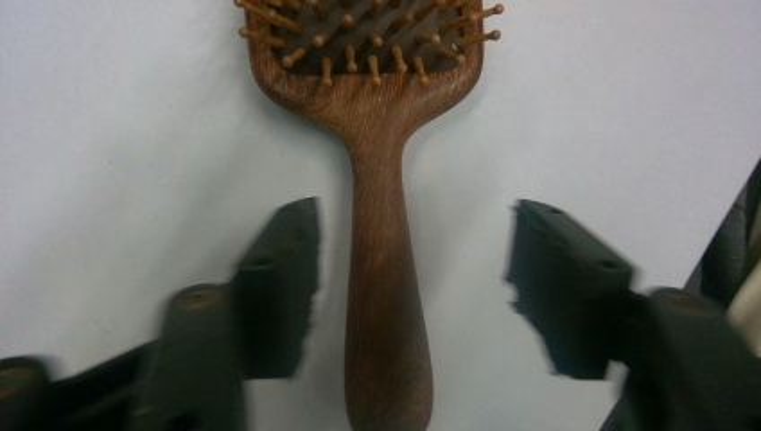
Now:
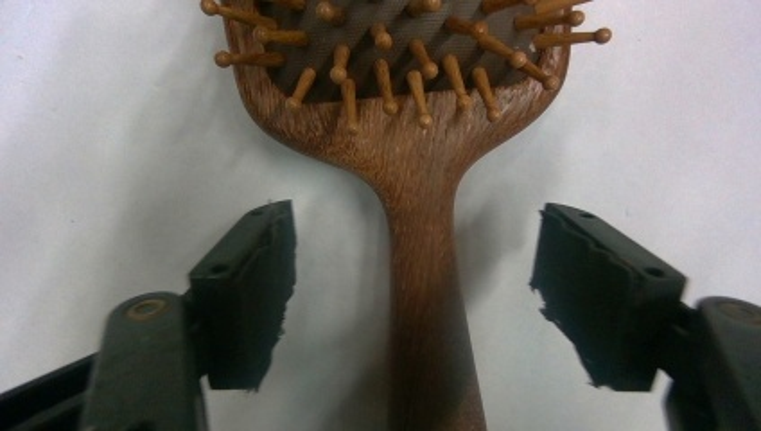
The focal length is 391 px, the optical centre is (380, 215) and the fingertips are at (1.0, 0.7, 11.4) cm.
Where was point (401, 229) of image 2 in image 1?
[361, 168]
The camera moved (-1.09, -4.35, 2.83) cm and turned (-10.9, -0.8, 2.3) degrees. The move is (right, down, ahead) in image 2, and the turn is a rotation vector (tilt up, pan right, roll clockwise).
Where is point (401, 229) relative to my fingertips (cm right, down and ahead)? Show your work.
Same point in image 1: (361, 168)
Lens distortion: small
With the camera's turn undone = (361, 168) rotated by (10.9, 0.8, -2.3) degrees = (362, 91)
Disparity in y = 91 - 229 = -138 px
Pixels from centre = 91 - 215 = -124 px
Depth = (focal length × move down - pixels from centre × move ahead) / disparity = (391 × (-4.35) - (-124) × 2.83) / (-138) = (-1700.85 - (-350.92)) / (-138) = -1349.93 / (-138) = 9.8 cm
Right of the camera = (x - centre x) × depth / focal length = (401 - 380) × 9.8 / 391 = 0.5 cm
Down from the camera = (y - centre y) × depth / focal length = (229 - 215) × 9.8 / 391 = 0.4 cm
Offset = (right, down, depth) - fingertips = (0.5, 0.4, 9.8) - (1.0, 0.7, 11.4) = (-0.5, -0.3, -1.6) cm
If I closed now, would that point be between the fingertips? yes
